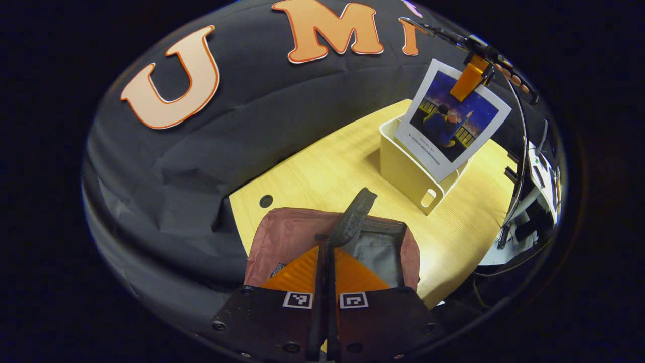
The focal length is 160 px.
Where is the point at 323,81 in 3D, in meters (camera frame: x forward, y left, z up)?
(0.410, -0.002, 0.375)

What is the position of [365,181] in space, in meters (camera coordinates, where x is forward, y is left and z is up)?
(0.517, -0.140, 0.015)

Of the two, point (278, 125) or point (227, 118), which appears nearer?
point (227, 118)

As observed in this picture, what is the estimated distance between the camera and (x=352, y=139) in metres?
0.640

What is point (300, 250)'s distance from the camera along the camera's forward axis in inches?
14.02

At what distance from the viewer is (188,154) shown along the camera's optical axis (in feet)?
1.138

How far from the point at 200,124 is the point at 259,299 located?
1.496 feet

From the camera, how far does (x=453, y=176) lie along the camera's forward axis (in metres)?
0.318

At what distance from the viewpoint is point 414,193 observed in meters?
0.400

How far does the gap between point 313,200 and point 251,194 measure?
25.9cm

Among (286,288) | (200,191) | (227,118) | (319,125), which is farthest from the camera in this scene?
(319,125)

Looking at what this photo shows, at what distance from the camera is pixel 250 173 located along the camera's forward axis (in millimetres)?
572

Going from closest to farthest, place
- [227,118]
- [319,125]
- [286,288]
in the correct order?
[286,288] → [227,118] → [319,125]

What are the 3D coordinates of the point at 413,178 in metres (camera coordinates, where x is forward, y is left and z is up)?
(0.362, -0.232, 0.022)

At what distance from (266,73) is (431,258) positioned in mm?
707

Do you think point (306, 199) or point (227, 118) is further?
point (306, 199)

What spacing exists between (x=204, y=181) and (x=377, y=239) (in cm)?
58.5

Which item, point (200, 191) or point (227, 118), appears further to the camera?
point (200, 191)

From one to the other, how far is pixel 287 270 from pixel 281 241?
29.6 cm

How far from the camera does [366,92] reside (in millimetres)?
540

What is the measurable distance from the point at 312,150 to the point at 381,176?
11.84 inches

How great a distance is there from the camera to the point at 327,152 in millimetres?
629

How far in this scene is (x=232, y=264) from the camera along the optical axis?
1.438 ft
